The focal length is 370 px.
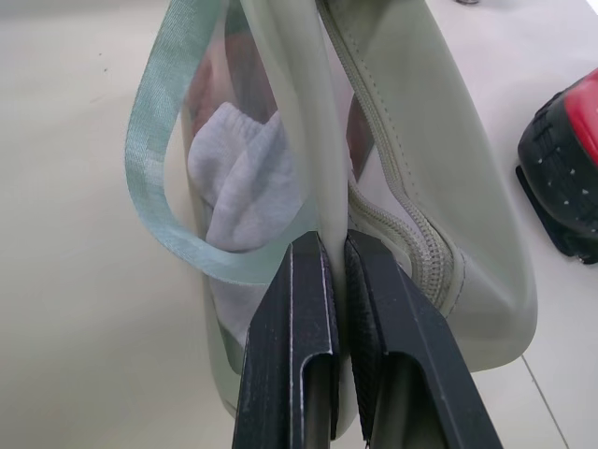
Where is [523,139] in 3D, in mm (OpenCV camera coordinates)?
(196, -71, 312)

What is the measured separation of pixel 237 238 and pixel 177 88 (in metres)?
0.08

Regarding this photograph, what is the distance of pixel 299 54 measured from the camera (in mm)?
93

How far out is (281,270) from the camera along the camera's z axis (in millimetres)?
73

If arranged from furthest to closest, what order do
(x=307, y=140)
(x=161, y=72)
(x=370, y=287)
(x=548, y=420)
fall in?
(x=548, y=420) > (x=161, y=72) > (x=307, y=140) > (x=370, y=287)

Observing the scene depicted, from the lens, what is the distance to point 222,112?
0.663 ft

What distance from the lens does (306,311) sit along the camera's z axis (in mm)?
64

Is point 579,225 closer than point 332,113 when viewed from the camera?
No

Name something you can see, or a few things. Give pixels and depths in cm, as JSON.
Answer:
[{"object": "mint ribbon handle", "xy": [154, 141], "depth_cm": 17.4}]

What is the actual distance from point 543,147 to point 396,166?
246mm

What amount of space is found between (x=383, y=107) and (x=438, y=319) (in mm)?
79

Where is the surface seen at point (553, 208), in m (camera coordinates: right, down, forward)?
(0.211, -0.012, 0.297)

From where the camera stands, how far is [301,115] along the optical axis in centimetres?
9.6

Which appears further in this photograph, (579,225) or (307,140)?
(579,225)

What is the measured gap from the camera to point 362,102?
11.9cm

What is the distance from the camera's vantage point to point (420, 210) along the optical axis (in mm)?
106

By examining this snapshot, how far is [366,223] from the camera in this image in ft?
0.32

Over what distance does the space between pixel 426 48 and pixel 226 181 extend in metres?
0.12
